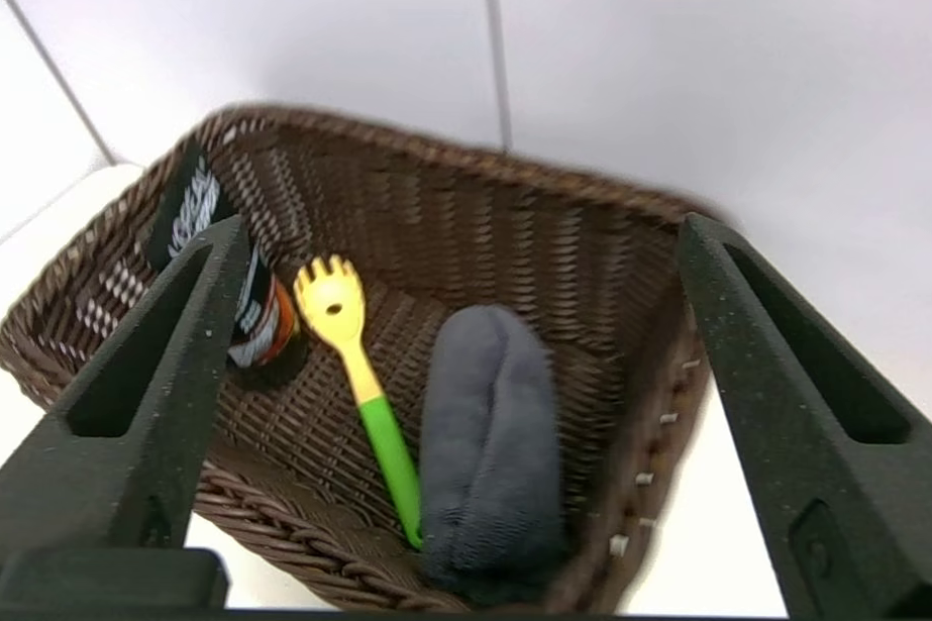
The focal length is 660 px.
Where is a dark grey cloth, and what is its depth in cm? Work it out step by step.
Position in the image: (490, 440)
Opposite edges: (420, 457), (559, 454)
Size in pixels = sqrt((559 - 420)**2 + (457 - 454)**2) = 139 px
Real size ~ 5.6 cm
Depth = focal length * real size / size in pixels = 660 * 5.6 / 139 = 26.6 cm
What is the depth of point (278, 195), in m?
0.41
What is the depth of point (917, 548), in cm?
6.5
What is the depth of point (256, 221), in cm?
41.8
